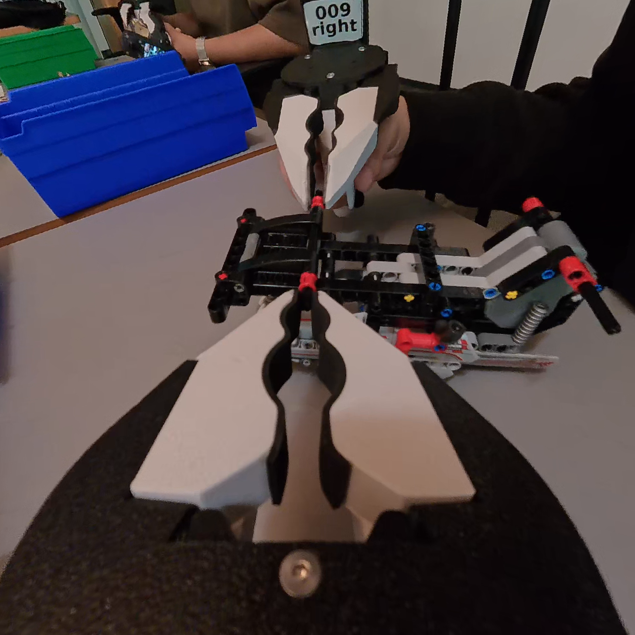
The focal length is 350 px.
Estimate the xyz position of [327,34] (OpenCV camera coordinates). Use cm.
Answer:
(0.6, -20.4, 26.5)

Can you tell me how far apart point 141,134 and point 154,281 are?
8.61 inches

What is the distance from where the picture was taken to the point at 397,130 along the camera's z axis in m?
0.282

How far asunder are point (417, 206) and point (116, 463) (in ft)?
1.171

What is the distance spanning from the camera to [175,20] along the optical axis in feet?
3.335

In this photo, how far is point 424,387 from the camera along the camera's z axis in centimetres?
8.9

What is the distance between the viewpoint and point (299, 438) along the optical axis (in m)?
0.199

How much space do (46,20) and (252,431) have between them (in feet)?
8.921

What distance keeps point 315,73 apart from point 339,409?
25.8 centimetres

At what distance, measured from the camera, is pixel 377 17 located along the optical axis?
2989mm

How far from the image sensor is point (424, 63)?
9.258 feet

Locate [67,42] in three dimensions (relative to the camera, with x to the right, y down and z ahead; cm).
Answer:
(-76.0, -82.7, 107.1)

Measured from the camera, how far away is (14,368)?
10.04 inches

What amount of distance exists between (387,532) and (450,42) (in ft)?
3.258

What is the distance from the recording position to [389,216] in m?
0.355

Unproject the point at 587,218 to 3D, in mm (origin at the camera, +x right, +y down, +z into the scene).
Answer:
(215, -78, 294)

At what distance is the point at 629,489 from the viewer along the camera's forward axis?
0.169 m

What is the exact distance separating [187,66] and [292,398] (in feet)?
3.275
